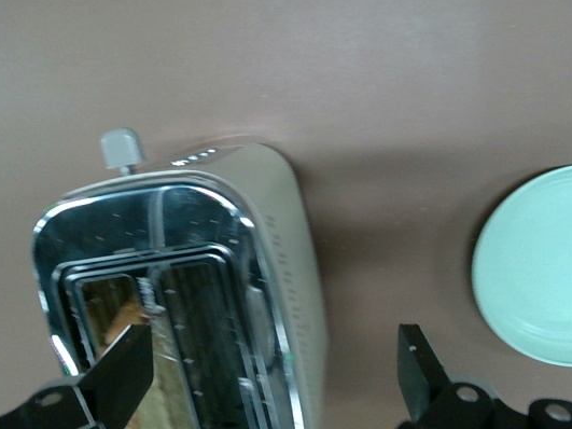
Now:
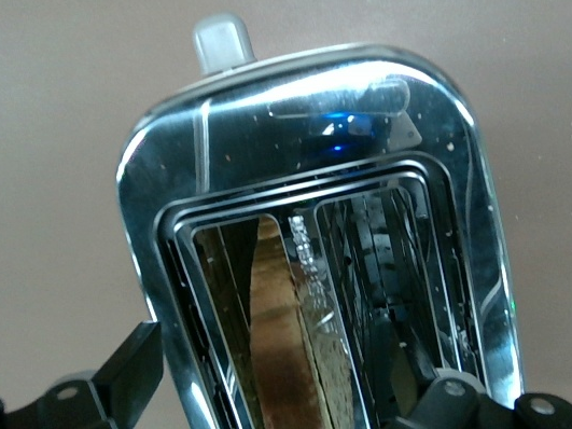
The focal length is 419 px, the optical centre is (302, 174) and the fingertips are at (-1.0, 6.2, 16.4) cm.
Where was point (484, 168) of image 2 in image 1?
[260, 255]
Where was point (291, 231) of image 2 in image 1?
[140, 286]
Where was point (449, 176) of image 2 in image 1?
[236, 259]
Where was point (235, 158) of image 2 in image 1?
[103, 238]
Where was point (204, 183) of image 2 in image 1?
[84, 253]
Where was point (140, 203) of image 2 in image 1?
[46, 262]
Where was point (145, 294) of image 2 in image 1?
[48, 322]
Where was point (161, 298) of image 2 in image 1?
[56, 325]
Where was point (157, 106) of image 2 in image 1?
[59, 201]
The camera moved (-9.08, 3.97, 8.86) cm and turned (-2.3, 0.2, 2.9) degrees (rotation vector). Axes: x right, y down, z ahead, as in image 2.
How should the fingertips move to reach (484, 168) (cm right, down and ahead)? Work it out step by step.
Same point in image 1: (260, 255)
Lens distortion: small
Corrected for the turn = (260, 255) rotated by (2.3, -0.2, -2.9) degrees = (263, 240)
Parallax in x = 263 - 484 = -221 px
Pixels from centre = 263 - 302 = -39 px
Depth = (focal length * move right - pixels from centre * move ahead) / parallax = (419 * (-9.08) - (-39) * 8.86) / (-221) = (-3804.52 - (-345.54)) / (-221) = -3458.98 / (-221) = 15.7 cm
Right of the camera = (x - centre x) * depth / focal length = (484 - 302) * 15.7 / 419 = 6.8 cm
Down from the camera = (y - centre y) * depth / focal length = (168 - 174) * 15.7 / 419 = -0.2 cm
Offset = (right, down, depth) - fingertips = (6.8, -0.2, 15.7) - (-1.0, 6.2, 16.4) = (7.8, -6.4, -0.7) cm
Would the fingertips close on that exact spot? no
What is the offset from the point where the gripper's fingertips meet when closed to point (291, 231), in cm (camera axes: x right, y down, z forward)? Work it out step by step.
Same point in image 1: (140, 286)
Lens distortion: small
Corrected for the turn = (140, 286) rotated by (2.3, -0.2, -2.9) degrees = (145, 276)
Parallax in x = 145 - 291 = -146 px
Pixels from centre = 145 - 302 = -157 px
Depth = (focal length * move right - pixels from centre * move ahead) / parallax = (419 * (-9.08) - (-157) * 8.86) / (-146) = (-3804.52 - (-1391.02)) / (-146) = -2413.5 / (-146) = 16.5 cm
Right of the camera = (x - centre x) * depth / focal length = (291 - 302) * 16.5 / 419 = -0.4 cm
Down from the camera = (y - centre y) * depth / focal length = (231 - 174) * 16.5 / 419 = 2.2 cm
Offset = (right, down, depth) - fingertips = (-0.4, 2.2, 16.5) - (-1.0, 6.2, 16.4) = (0.6, -4.0, 0.1) cm
Would the fingertips close on that exact spot? no
